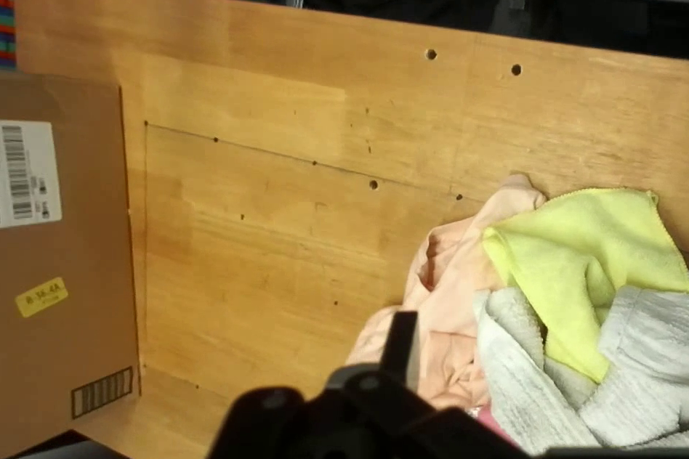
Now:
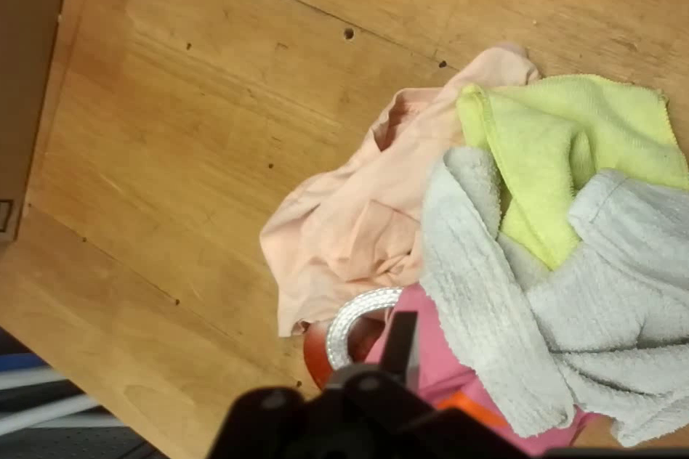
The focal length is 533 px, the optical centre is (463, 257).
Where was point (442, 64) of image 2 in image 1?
[458, 197]
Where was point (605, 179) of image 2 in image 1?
[621, 307]
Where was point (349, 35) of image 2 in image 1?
[374, 186]
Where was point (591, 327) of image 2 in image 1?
[638, 426]
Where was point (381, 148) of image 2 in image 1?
[428, 289]
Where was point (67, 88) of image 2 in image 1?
[151, 267]
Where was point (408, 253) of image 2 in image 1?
[471, 362]
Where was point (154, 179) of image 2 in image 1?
[242, 328]
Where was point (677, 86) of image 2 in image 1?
[663, 183]
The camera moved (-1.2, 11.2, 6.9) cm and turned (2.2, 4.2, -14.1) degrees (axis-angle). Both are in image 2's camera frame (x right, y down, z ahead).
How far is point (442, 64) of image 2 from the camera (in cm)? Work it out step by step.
Same point in image 1: (458, 197)
Lens distortion: small
Without the rotation = (458, 197) rotated by (-2.2, -4.2, 14.1) degrees = (432, 213)
Shift in y = 213 - 64 = 149 px
Pixels from centre = 213 - 257 = -44 px
Depth = (focal length * move down - pixels from centre * move ahead) / shift = (533 * 11.2 - (-44) * 6.9) / 149 = (5969.6 - (-303.6)) / 149 = 6273.2 / 149 = 42.1 cm
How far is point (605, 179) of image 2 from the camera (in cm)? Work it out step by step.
Same point in image 1: (621, 307)
Lens distortion: small
Without the rotation = (621, 307) rotated by (-2.2, -4.2, 14.1) degrees = (561, 358)
Shift in y = 358 - 179 = 179 px
Pixels from centre = 358 - 257 = 101 px
Depth = (focal length * move down - pixels from centre * move ahead) / shift = (533 * 11.2 - 101 * 6.9) / 179 = (5969.6 - 696.9) / 179 = 5272.7 / 179 = 29.5 cm
